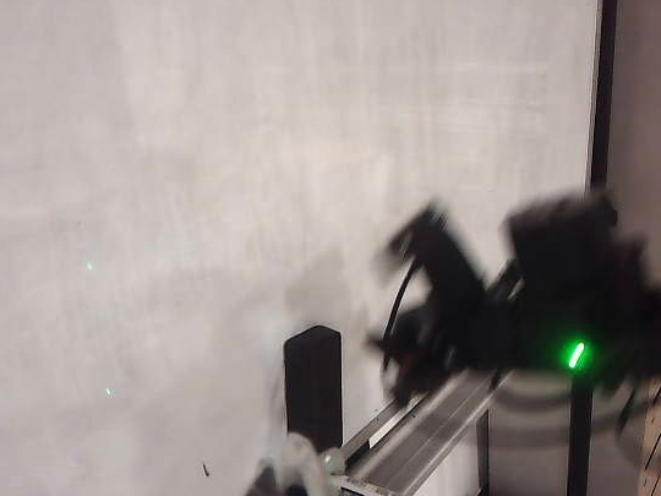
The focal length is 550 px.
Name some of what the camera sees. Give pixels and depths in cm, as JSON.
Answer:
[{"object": "eraser", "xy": [312, 382], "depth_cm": 48.3}]

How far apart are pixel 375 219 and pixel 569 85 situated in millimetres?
477

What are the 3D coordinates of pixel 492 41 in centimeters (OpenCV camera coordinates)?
(18.1, -23.1, 63.0)

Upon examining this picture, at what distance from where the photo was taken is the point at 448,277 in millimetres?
400

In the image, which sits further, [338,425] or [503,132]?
[503,132]

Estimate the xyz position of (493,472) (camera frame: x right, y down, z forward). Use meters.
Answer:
(0.412, 0.565, 1.393)

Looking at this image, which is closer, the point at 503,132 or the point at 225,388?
the point at 225,388

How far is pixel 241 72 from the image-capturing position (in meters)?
0.384

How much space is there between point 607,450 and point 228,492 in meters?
1.022

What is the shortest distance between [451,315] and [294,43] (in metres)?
0.229

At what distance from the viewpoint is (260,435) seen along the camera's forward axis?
465 mm

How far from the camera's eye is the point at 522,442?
1.292 m

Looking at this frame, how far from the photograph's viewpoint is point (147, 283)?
0.361 metres

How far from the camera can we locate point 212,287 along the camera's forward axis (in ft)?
1.312

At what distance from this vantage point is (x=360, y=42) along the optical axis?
0.466m

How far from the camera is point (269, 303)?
446 millimetres

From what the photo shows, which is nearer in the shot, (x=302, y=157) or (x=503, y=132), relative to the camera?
(x=302, y=157)

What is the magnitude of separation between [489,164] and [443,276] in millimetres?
321
